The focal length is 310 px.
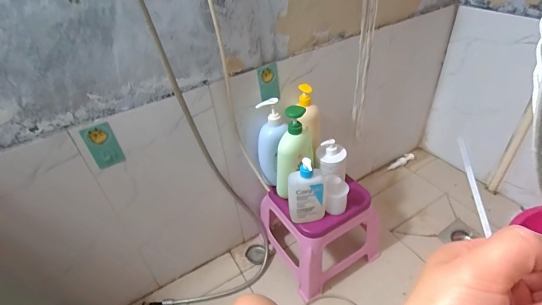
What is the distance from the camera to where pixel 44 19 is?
20.46 inches

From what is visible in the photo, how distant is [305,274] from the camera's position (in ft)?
2.896

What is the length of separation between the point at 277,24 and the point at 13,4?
0.507 m

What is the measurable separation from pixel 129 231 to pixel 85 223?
11.2 centimetres

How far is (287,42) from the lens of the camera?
0.817 m

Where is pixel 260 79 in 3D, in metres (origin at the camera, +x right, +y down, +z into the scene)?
(-0.026, -0.188, 0.804)

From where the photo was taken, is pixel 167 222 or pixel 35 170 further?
pixel 167 222

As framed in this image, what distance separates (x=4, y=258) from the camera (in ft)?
2.300

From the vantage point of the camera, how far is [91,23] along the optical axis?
55.9 centimetres

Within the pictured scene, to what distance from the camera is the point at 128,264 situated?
35.40 inches

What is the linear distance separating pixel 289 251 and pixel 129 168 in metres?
0.617

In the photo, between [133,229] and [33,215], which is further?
[133,229]

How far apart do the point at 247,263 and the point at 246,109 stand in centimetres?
55.1

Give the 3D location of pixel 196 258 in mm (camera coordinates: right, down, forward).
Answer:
(-246, 352, 1037)

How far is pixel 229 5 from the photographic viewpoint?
0.683m

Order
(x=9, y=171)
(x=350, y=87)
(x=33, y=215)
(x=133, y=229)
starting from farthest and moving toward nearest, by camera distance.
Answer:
(x=350, y=87)
(x=133, y=229)
(x=33, y=215)
(x=9, y=171)

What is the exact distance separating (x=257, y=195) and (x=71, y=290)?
0.563 meters

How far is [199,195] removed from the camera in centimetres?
91.3

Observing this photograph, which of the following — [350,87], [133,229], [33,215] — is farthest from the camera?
[350,87]

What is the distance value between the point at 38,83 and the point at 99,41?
0.424 ft

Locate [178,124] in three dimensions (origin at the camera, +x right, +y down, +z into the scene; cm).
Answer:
(-22.3, -6.8, 75.2)

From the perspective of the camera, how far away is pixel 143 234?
0.866 meters

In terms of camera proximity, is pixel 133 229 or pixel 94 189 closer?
pixel 94 189
